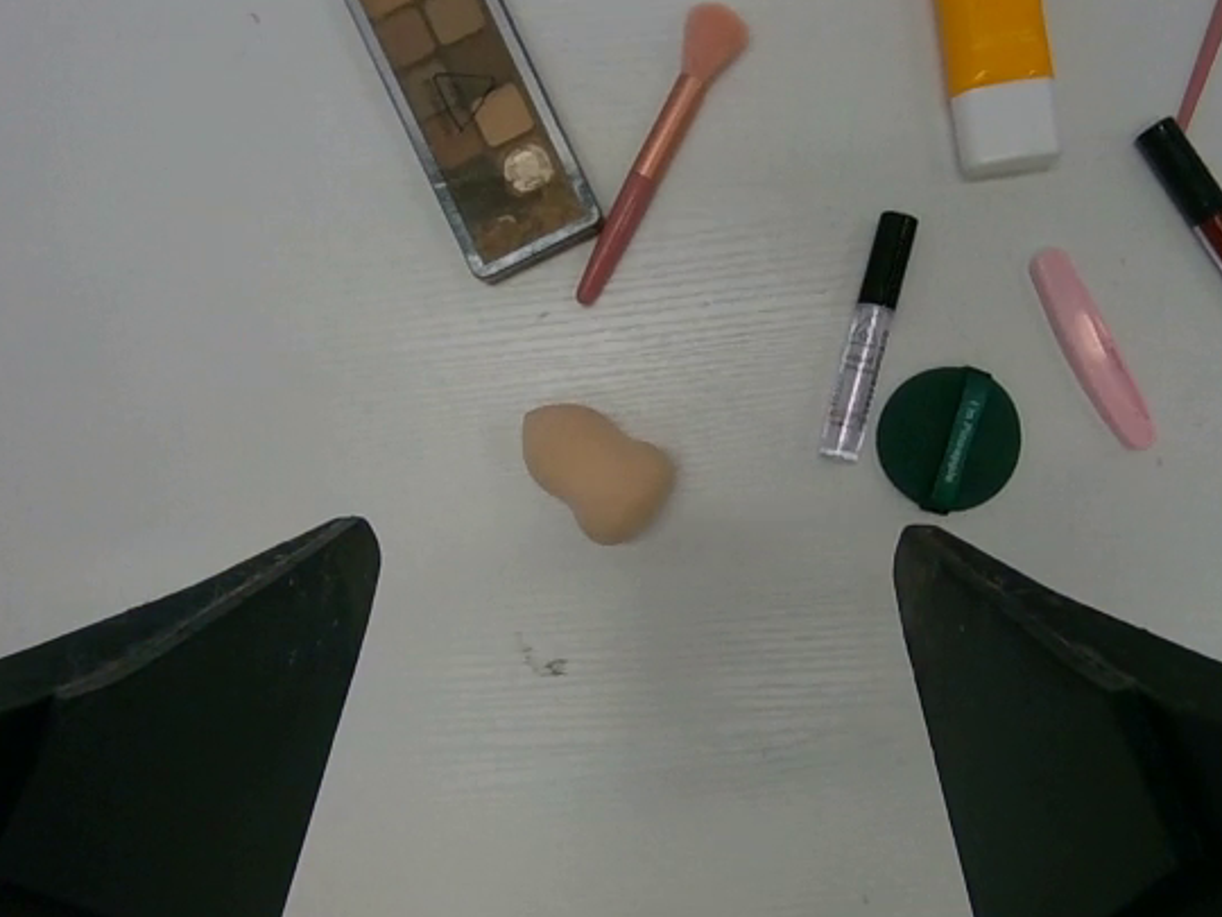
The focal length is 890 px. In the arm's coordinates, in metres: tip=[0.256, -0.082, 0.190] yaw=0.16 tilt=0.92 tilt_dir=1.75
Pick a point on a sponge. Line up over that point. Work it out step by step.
Sponge: at (598, 474)
Going straight down, the gripper lands at: (662, 504)
Gap right in the image ≈ -0.022 m
Gap up in the image ≈ 0.011 m
Image right, in the arm's axes = (cos(yaw), sin(yaw)) = (cos(0.16), sin(0.16)) = (0.987, 0.159)
Image up, in the arm's axes = (-sin(yaw), cos(yaw)) = (-0.159, 0.987)
Move = gap right * image right + gap up * image up = -0.022 * (0.987, 0.159) + 0.011 * (-0.159, 0.987) = (-0.023, 0.007) m
Goal = tip + move = (0.256, -0.082) + (-0.023, 0.007) = (0.233, -0.075) m
Length of the move = sqrt((-0.023)^2 + 0.007^2) = 0.024 m
Lined up before moving (within 0.02 m)? 0.024 >= 0.02, so no
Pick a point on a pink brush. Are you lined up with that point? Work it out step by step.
Pink brush: at (659, 152)
Going straight down, the gripper lands at: (662, 504)
Gap right in the image ≈ -0.002 m
Gap up in the image ≈ 0.125 m
Image right, in the arm's axes = (cos(yaw), sin(yaw)) = (cos(0.16), sin(0.16)) = (0.987, 0.159)
Image up, in the arm's axes = (-sin(yaw), cos(yaw)) = (-0.159, 0.987)
Move = gap right * image right + gap up * image up = -0.002 * (0.987, 0.159) + 0.125 * (-0.159, 0.987) = (-0.022, 0.123) m
Goal = tip + move = (0.256, -0.082) + (-0.022, 0.123) = (0.234, 0.041) m
Length of the move = sqrt((-0.022)^2 + 0.123^2) = 0.125 m
Lined up (within 0.02 m)? 0.125 >= 0.02, so no
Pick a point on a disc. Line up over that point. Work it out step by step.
Disc: at (953, 438)
Going straight down, the gripper lands at: (662, 504)
Gap right in the image ≈ 0.101 m
Gap up in the image ≈ 0.024 m
Image right, in the arm's axes = (cos(yaw), sin(yaw)) = (cos(0.16), sin(0.16)) = (0.987, 0.159)
Image up, in the arm's axes = (-sin(yaw), cos(yaw)) = (-0.159, 0.987)
Move = gap right * image right + gap up * image up = 0.101 * (0.987, 0.159) + 0.024 * (-0.159, 0.987) = (0.096, 0.040) m
Goal = tip + move = (0.256, -0.082) + (0.096, 0.040) = (0.352, -0.042) m
Length of the move = sqrt(0.096^2 + 0.040^2) = 0.104 m
Lined up before moving (within 0.02 m)? 0.104 >= 0.02, so no
